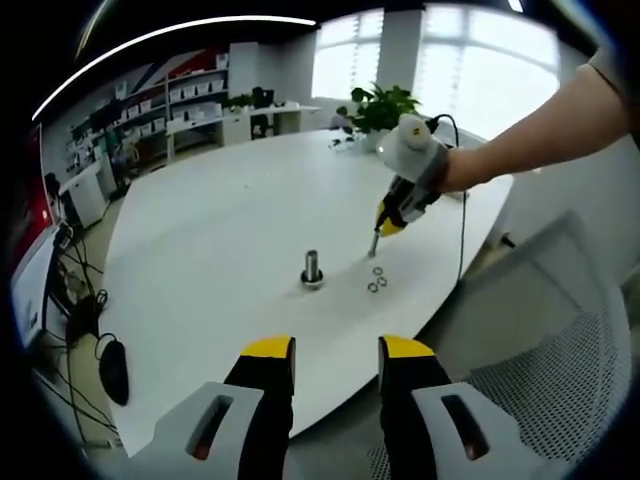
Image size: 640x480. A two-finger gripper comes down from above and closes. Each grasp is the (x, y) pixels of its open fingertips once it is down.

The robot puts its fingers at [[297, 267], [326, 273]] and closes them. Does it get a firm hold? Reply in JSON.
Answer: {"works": true}

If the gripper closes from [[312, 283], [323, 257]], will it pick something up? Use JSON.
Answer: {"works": true}

